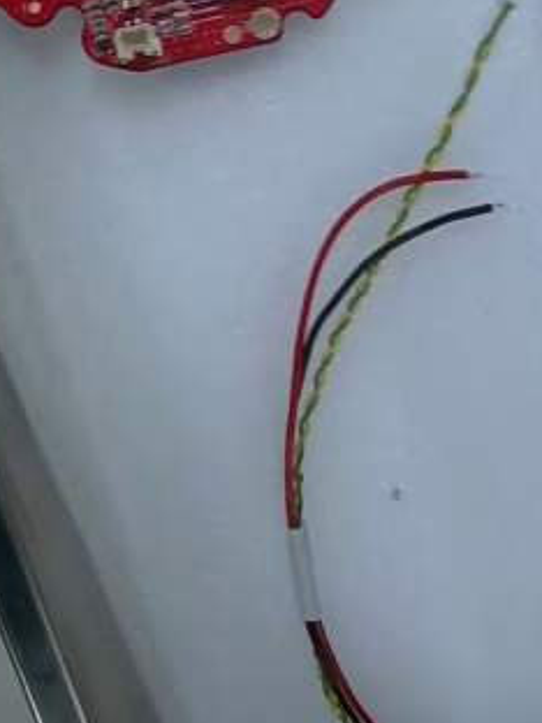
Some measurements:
> Less than 100 millimetres between the lens and the spot at pixel (462, 188)? Yes or no?
No
> Quick one: depth of the spot at pixel (499, 388), in millimetres? A rough figure will do. Say it as you would aloud.
Two hundred seven millimetres
> Roughly how far is the spot at pixel (506, 459) from the spot at pixel (462, 188) in the actual scene, in millimetres? A rough figure will do. Say it as you would aloud.
Sixty-three millimetres
> Please report the distance between the lens and the spot at pixel (506, 517). I need it in millimetres. A rough figure will do. Say it as you would aloud.
Two hundred fourteen millimetres
